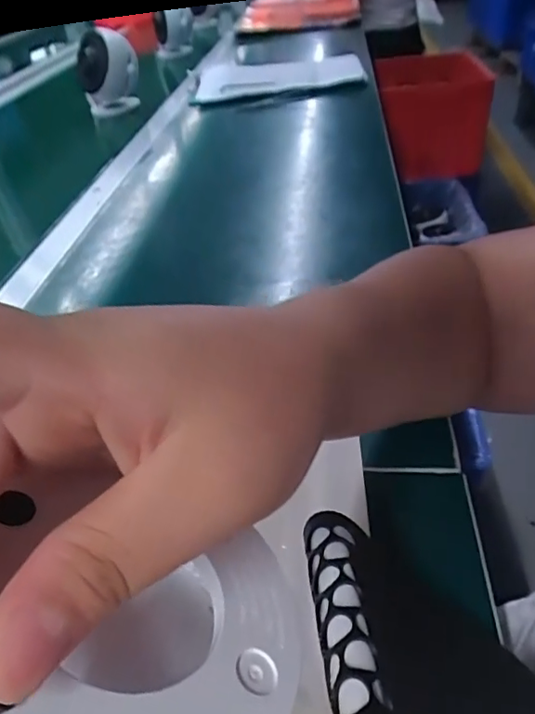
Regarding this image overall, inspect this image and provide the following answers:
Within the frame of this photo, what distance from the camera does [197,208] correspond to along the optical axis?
0.586 metres

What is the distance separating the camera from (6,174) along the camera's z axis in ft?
3.767

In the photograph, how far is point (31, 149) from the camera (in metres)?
1.089

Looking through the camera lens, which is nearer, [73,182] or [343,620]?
[343,620]

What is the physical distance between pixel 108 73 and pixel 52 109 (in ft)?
0.510

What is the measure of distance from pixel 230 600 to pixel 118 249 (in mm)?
462

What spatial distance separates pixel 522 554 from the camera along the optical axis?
0.986 m

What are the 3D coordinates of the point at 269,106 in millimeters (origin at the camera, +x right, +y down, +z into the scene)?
(4, -401, 854)

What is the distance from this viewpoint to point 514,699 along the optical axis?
8.39 inches

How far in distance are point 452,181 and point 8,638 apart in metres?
1.766

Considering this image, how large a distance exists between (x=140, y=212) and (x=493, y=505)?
81.0 centimetres

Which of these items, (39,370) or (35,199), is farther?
(35,199)

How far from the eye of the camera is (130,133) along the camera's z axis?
1004mm

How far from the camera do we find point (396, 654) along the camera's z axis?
220 millimetres

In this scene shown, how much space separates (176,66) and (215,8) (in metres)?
0.442

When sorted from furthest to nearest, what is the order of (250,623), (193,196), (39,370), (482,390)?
(193,196)
(482,390)
(250,623)
(39,370)

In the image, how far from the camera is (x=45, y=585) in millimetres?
99

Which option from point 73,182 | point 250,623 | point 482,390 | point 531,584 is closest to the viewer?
point 250,623

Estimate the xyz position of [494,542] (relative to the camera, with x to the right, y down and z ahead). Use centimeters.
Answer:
(42.4, 34.6, 99.5)

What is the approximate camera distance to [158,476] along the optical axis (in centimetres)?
10.8

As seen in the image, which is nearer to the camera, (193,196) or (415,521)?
(415,521)

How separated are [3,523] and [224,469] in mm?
61

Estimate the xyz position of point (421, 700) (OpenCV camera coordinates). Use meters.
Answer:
(0.062, 0.138, 0.215)
